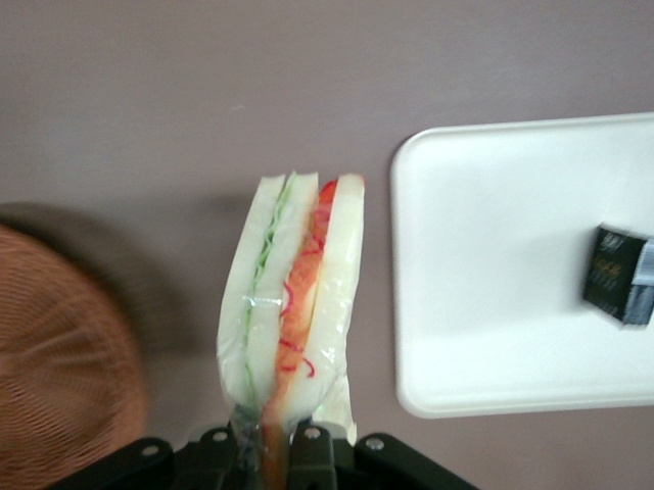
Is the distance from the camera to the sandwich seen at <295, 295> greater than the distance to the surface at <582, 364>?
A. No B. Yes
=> A. No
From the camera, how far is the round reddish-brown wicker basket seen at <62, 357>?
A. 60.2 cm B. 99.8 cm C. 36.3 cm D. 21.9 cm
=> C. 36.3 cm
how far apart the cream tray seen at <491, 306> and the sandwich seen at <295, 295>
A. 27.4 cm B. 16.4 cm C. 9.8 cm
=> A. 27.4 cm
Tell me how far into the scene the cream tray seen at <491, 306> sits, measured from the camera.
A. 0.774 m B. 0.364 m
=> B. 0.364 m
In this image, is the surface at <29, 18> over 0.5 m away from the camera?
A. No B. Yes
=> A. No
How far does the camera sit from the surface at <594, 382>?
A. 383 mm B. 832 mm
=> A. 383 mm
